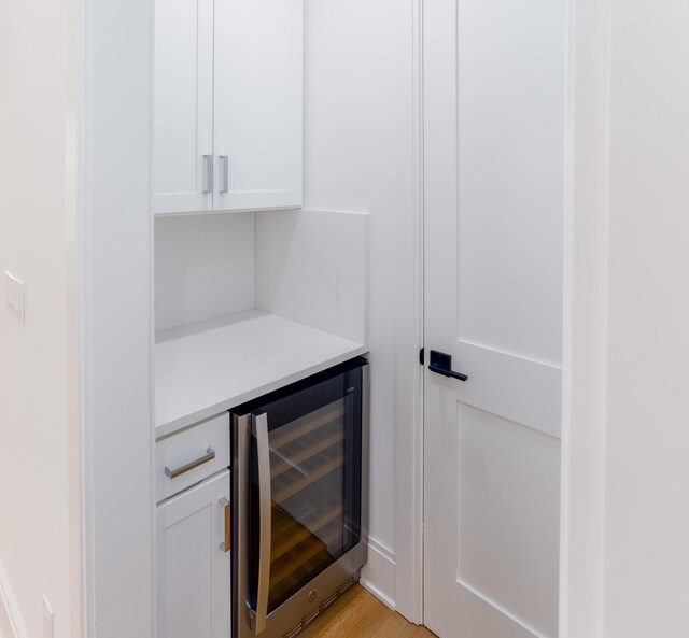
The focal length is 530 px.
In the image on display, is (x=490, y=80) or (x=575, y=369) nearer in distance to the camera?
(x=575, y=369)

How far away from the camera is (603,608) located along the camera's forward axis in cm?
38

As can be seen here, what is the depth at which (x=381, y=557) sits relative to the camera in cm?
185

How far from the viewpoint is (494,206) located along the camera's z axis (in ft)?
4.66

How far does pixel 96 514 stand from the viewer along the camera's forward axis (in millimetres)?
1025

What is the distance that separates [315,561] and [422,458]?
0.48 metres

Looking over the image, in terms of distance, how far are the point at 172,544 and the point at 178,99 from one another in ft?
3.97

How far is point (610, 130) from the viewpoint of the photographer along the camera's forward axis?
36 cm

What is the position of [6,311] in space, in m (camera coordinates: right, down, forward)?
(-1.05, -0.02, 1.67)

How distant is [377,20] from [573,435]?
1.58 m

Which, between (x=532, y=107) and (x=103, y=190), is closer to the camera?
(x=103, y=190)

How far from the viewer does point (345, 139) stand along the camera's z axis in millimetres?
1784

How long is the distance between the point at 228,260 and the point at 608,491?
1903 mm

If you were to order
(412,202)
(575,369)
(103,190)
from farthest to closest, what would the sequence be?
(412,202) → (103,190) → (575,369)

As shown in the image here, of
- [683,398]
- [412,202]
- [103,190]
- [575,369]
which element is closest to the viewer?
[683,398]

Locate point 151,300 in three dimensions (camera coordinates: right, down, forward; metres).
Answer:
(-0.38, -0.04, 1.05)

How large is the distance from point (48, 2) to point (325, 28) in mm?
944

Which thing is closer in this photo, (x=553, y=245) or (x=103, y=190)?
(x=103, y=190)

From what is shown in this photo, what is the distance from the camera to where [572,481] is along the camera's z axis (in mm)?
396

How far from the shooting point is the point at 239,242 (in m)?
2.15

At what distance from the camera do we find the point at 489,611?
1567 millimetres

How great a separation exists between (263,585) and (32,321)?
0.93 m

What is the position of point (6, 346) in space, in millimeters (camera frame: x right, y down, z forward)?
(-1063, 88, 1681)
